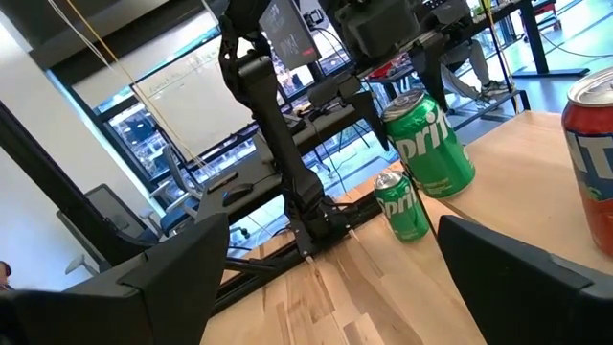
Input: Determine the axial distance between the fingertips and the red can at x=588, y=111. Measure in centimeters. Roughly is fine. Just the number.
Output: 8
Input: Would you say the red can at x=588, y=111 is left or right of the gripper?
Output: right
